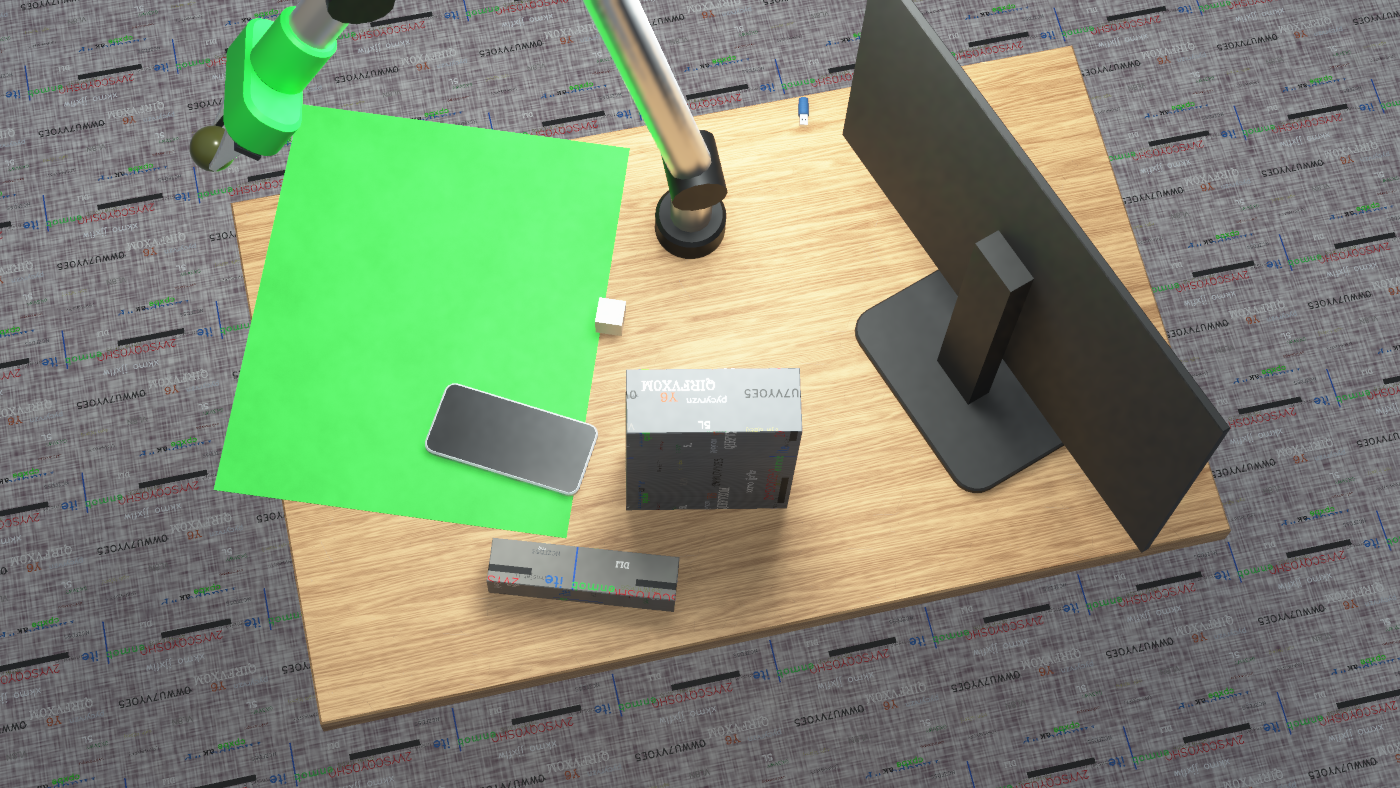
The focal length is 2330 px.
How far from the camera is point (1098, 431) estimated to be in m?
2.092

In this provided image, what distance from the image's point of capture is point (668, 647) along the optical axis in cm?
219.7

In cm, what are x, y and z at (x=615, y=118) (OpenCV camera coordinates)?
(-12.4, -40.5, 341.9)

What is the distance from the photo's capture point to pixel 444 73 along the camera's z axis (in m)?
3.438

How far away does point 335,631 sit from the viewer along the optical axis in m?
2.193

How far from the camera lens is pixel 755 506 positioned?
2244 mm

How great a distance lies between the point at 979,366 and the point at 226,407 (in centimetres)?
138.3

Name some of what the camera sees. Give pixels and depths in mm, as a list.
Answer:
- plug (803,111): 2401 mm
- block (610,316): 2292 mm

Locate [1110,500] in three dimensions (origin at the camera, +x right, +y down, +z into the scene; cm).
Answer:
(38.0, 9.8, 215.1)

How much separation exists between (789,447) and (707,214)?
12.33 inches

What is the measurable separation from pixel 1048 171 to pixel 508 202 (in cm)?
55.6

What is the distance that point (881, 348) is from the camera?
2307mm

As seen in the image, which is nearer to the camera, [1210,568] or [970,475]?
[970,475]

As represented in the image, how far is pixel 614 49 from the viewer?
6.438 feet

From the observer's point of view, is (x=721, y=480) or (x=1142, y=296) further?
(x=1142, y=296)

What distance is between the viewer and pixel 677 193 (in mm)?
2214

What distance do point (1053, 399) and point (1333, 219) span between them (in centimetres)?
140.4

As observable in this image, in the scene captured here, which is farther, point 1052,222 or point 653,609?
point 653,609
